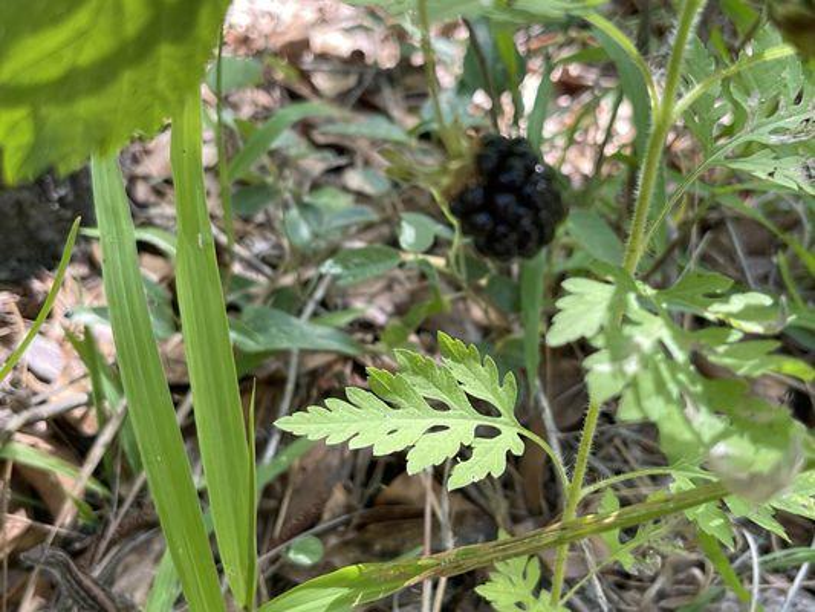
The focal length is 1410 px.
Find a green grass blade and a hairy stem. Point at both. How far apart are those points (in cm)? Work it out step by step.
Green grass blade: pixel (211, 360), depth ≈ 23.3 cm
Hairy stem: pixel (575, 493), depth ≈ 21.8 cm
Gap in the image plane ≈ 6.2 cm
Depth gap = 23.3 - 21.8 = 1.5 cm
Straight-line distance = √(gap in the image plane² + depth gap²) = √(6.2² + 1.5²) = 6.4 cm
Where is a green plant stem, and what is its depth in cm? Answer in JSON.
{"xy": [222, 164], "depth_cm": 29.6}
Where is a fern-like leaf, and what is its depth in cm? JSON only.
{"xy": [424, 413], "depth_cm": 21.3}
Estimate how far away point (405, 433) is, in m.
0.210
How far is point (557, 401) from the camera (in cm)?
32.8
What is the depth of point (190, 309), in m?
0.233
